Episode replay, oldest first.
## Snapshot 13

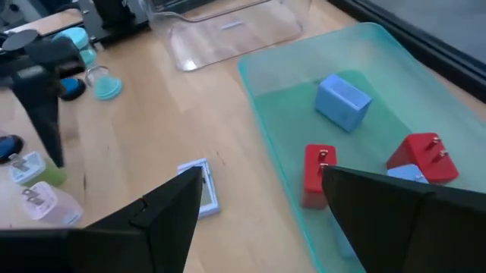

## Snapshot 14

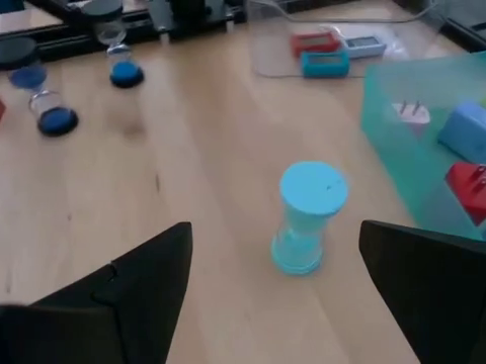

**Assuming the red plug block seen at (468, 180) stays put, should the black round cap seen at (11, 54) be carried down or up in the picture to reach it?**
down

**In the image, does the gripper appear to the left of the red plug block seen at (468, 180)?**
Yes.

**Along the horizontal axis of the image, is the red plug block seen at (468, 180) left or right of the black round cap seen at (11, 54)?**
right

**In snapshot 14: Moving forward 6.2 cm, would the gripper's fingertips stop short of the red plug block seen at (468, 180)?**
Yes.

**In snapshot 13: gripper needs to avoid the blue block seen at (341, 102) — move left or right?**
left

